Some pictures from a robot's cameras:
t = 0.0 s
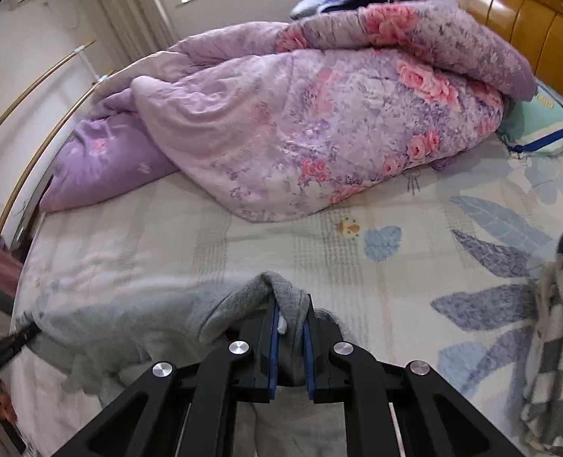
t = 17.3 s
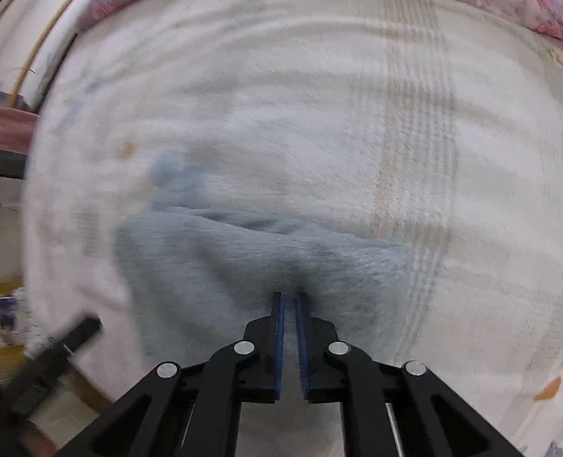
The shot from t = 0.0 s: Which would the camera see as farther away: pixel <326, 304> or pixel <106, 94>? Pixel <106, 94>.
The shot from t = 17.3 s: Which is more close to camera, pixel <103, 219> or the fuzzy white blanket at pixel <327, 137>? The fuzzy white blanket at pixel <327, 137>.
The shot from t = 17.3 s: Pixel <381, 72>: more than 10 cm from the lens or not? Yep.
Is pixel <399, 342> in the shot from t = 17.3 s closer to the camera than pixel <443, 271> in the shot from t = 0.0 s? Yep.
